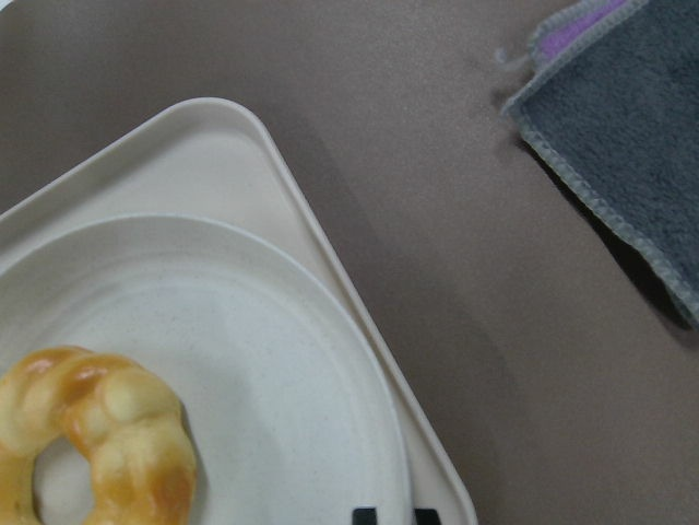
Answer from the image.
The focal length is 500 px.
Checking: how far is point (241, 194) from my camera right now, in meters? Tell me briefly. Looking through the camera, point (241, 194) is about 0.222m away.
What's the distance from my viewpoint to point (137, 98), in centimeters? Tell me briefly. Looking through the camera, point (137, 98) is about 24.3cm away.
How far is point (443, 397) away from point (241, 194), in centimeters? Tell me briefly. Measured point to point, point (443, 397) and point (241, 194) are 12.0cm apart.
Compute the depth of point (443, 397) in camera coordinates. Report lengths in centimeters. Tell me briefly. Point (443, 397) has a depth from the camera of 19.1cm.
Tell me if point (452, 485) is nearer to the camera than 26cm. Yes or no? Yes
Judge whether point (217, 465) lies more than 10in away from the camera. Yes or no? No
